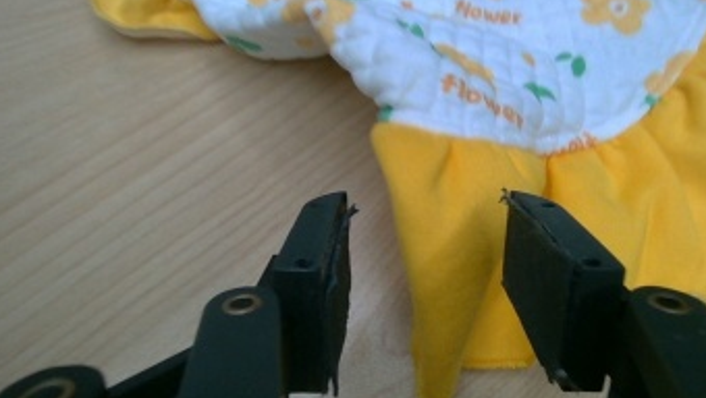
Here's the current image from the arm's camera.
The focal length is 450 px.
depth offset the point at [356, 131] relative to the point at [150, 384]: 4.6 inches
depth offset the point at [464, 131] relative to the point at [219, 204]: -1.0 inches
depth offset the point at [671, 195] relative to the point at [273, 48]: -1.8 inches
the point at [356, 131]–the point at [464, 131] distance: 2.1 inches
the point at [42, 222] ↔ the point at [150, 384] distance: 5.2 inches
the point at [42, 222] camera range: 6.6 inches
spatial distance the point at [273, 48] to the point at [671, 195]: 6.4 inches
